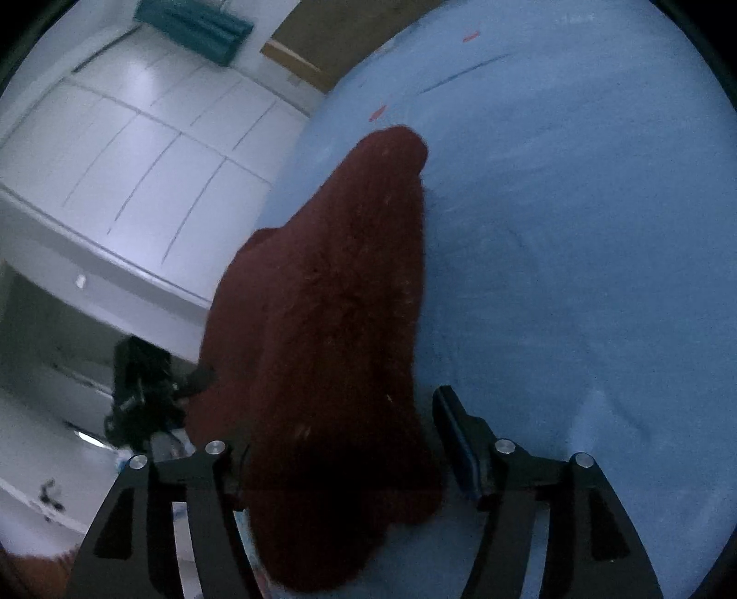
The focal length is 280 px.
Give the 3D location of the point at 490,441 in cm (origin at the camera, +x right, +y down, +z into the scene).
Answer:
(3.8, 3.8, 7.4)

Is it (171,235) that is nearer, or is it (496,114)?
(496,114)

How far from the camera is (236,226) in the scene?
112.7 cm

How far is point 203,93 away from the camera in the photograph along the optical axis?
40.96 inches

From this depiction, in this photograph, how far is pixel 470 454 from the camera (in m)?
0.069

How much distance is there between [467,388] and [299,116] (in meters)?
1.935

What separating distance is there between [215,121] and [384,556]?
5.545ft

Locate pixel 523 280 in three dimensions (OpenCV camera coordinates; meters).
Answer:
(0.065, -0.014, 0.103)

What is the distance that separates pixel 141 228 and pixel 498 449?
1.274 metres

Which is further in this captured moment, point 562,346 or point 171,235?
point 171,235

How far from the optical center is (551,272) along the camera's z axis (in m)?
0.094

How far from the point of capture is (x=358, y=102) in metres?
0.447

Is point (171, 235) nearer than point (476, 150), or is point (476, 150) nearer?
point (476, 150)

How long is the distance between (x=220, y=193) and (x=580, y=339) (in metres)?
1.361

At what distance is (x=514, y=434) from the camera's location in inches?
3.27

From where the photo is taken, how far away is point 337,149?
0.376 metres

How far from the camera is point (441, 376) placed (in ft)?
0.381
